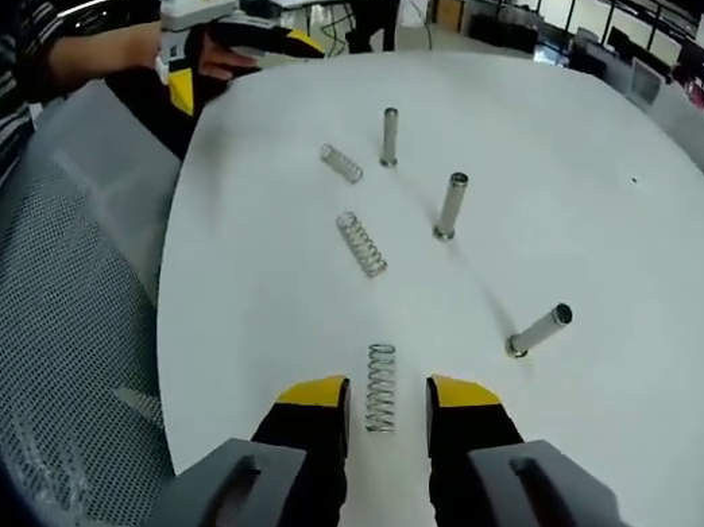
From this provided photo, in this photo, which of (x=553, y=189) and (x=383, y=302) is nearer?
(x=383, y=302)

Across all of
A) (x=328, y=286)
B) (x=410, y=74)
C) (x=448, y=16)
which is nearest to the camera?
(x=328, y=286)

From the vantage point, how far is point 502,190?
0.235 m

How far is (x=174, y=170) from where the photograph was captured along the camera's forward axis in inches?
11.52

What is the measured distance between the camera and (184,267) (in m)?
0.211

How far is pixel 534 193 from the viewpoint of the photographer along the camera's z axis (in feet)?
0.763

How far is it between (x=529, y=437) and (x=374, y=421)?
0.314ft

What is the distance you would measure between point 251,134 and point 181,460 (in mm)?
344

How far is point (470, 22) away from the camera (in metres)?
3.153

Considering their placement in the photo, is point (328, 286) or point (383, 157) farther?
point (383, 157)

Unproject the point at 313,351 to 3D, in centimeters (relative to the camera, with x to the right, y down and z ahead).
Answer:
(-2.4, 5.3, 16.8)

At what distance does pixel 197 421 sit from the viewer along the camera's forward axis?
143 mm

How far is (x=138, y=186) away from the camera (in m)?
0.236

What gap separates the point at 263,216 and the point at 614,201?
1.265ft

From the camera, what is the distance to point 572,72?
1.761 feet

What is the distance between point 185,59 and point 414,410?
1.030 ft

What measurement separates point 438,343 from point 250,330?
12.1 cm

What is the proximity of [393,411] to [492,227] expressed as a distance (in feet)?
0.529

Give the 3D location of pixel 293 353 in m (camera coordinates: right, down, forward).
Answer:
(-0.037, 0.055, 0.168)

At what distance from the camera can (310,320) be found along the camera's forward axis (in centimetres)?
18.0

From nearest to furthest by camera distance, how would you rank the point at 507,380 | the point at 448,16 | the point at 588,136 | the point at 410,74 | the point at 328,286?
1. the point at 507,380
2. the point at 328,286
3. the point at 588,136
4. the point at 410,74
5. the point at 448,16

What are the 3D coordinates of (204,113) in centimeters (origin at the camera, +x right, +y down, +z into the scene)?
(-25.0, -24.3, 38.1)
